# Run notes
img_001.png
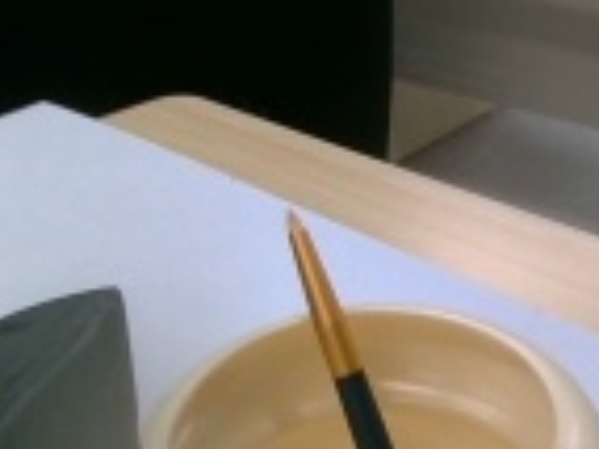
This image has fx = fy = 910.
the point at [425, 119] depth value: 209.6 cm
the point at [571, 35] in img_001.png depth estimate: 153.4 cm
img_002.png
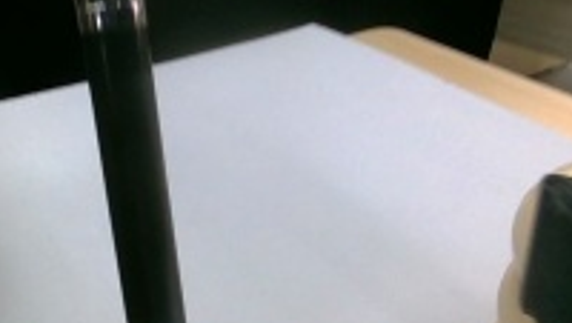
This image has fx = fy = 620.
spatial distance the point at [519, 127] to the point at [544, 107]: 8.3 cm
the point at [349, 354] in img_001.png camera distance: 21.0 cm
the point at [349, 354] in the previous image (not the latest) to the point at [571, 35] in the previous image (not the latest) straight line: 144.7 cm
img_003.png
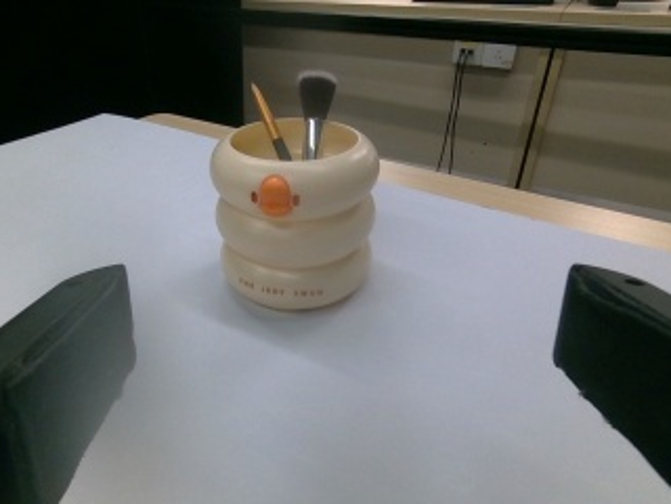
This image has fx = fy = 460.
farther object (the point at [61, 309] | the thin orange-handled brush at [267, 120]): the thin orange-handled brush at [267, 120]
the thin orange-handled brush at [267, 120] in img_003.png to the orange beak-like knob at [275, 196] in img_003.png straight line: 8.4 cm
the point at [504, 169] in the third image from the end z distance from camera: 198.5 cm
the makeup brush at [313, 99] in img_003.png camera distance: 29.1 cm
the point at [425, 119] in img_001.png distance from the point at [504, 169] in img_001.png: 23.1 cm
